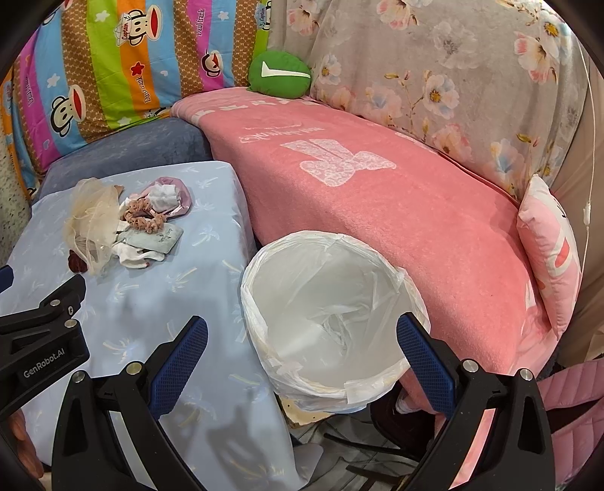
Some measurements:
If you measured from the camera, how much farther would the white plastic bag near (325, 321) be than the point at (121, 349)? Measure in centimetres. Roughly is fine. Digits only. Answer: 29
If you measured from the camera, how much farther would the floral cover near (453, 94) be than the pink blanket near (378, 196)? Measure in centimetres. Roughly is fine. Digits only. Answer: 13
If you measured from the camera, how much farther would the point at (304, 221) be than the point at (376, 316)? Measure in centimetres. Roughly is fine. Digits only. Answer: 7
